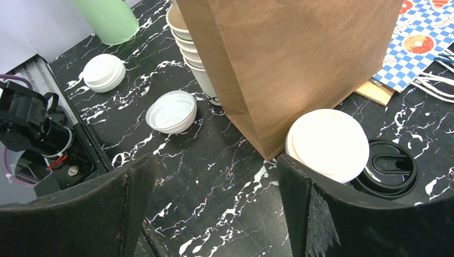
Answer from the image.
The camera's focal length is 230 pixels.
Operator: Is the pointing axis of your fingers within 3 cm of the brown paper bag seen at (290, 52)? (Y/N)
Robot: N
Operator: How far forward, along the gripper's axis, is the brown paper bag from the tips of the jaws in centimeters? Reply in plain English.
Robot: The forward distance from the fingertips along the gripper's pointing direction to the brown paper bag is 9.8 cm.
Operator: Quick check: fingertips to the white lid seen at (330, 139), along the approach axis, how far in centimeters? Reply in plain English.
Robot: The approach depth from the fingertips to the white lid seen at (330, 139) is about 7.5 cm.
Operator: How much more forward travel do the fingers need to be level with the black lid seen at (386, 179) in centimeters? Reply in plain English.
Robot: The axial distance from the jaws to the black lid seen at (386, 179) is 6.5 cm.
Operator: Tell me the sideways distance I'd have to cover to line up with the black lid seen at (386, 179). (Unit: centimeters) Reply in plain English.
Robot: To line the gripper up with the black lid seen at (386, 179), it needs to move 22.6 cm right.
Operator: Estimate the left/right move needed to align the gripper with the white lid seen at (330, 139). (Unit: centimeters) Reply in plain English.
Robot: In the left-right direction, the white lid seen at (330, 139) is displaced from the claw by 12.4 cm right.
